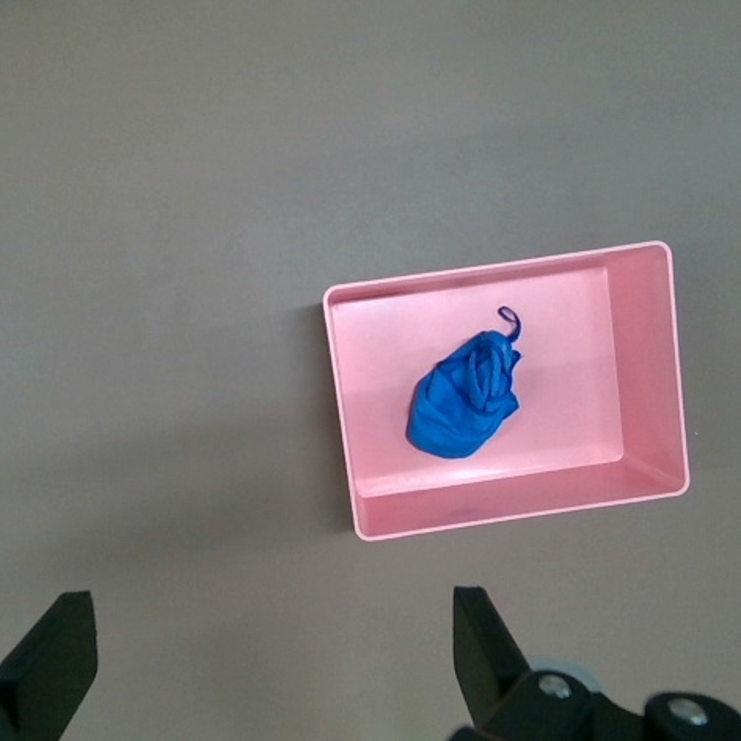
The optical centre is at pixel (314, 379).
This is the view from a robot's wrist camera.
[request] Using a camera-centered coordinate system with x right, y up, z backward, where is the wad, in inches?
[reply] (6.2, -0.6, -24.8)
